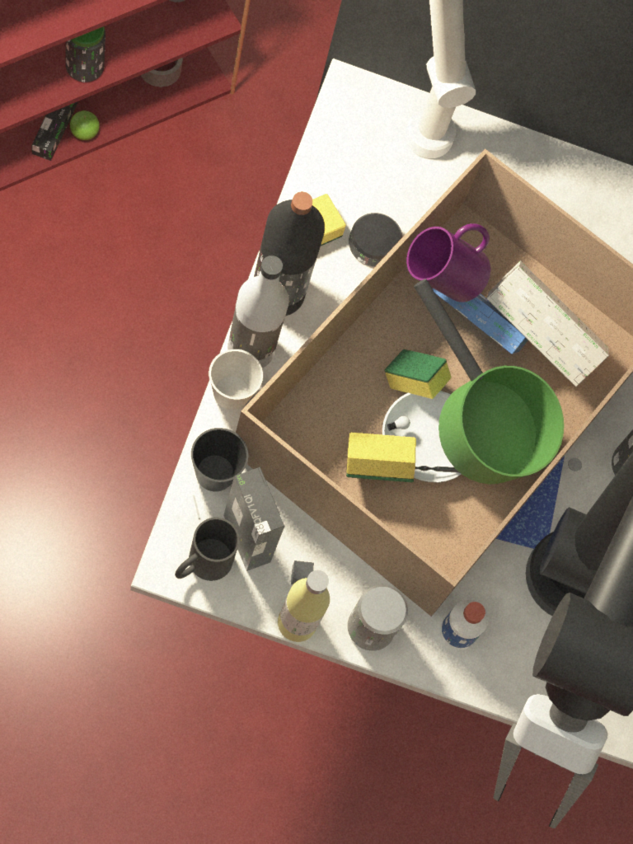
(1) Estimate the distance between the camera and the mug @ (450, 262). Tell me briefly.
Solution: 2.65m.
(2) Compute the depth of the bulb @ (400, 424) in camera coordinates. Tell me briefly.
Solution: Roughly 2.74m from the viewpoint.
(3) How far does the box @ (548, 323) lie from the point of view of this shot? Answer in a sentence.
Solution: That's 2.74m.
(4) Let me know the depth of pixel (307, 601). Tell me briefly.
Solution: Roughly 2.48m from the viewpoint.
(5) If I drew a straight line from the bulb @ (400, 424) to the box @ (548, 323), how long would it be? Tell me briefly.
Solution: Around 0.28m.
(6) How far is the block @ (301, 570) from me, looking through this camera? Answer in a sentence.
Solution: The block @ (301, 570) sits about 2.64m away.
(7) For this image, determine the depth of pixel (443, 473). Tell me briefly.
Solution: Around 2.74m.
